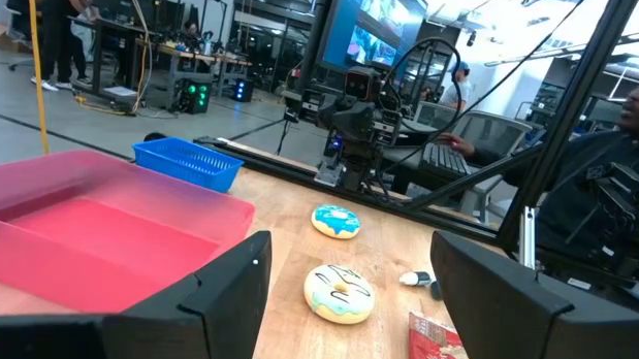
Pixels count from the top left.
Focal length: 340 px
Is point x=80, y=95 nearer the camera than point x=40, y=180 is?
No
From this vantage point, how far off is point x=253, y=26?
4418 mm
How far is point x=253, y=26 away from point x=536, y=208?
4466 mm
